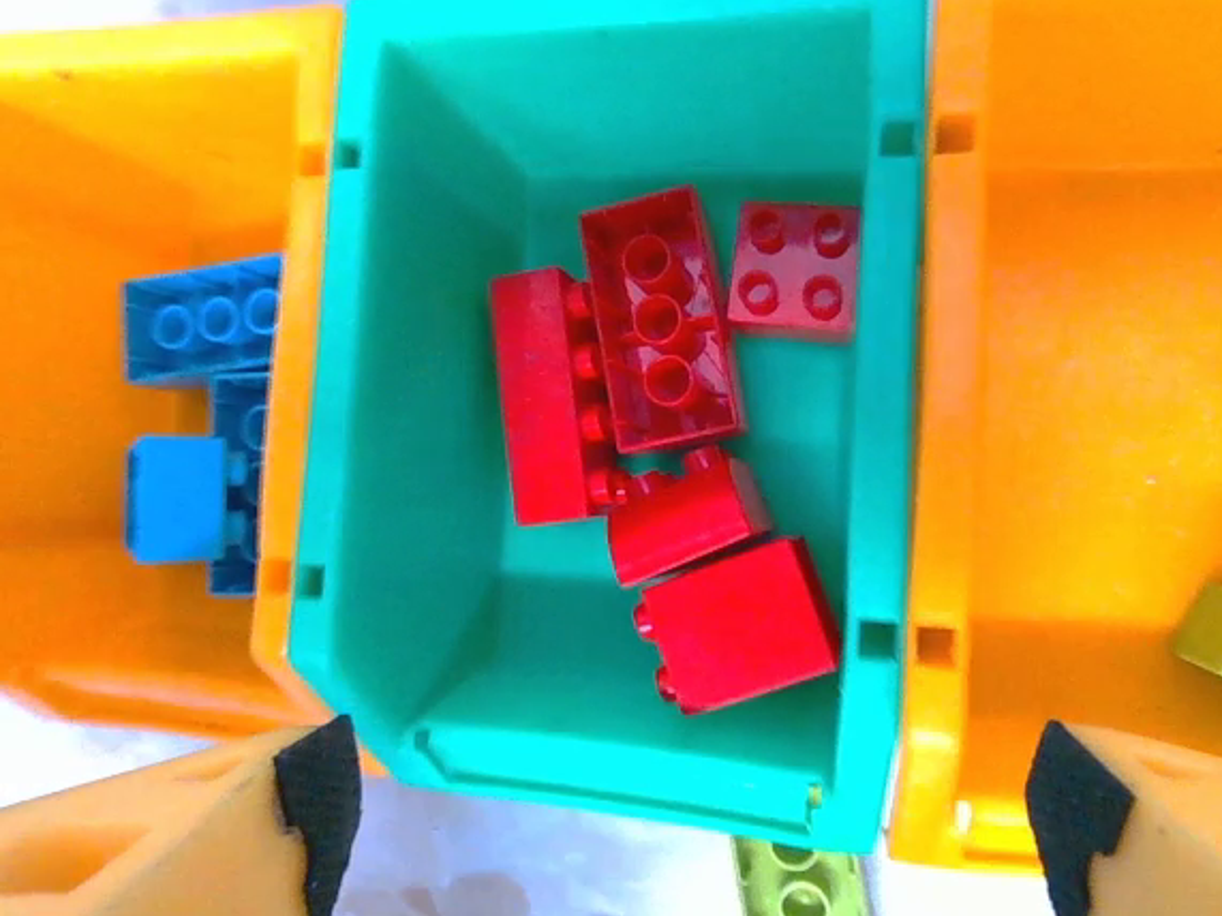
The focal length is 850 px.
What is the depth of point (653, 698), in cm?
21.5
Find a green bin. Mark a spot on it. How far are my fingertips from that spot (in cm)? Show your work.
Where the fingertips would meet: pixel (690, 768), depth ≈ 9.3 cm
Green bin: pixel (429, 163), depth ≈ 19.4 cm
Forward = object depth - fingertip depth = 19.4 - 9.3 = 10.1 cm
Right of the fingertips ≈ -6.0 cm
Down from the fingertips ≈ -10.1 cm
Straight-line distance = sqrt(forward^2 + right^2 + down^2) = sqrt(10.1^2 + (-6.0)^2 + (-10.1)^2) = 15.5 cm
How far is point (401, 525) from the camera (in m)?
0.19
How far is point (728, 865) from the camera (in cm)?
22.8
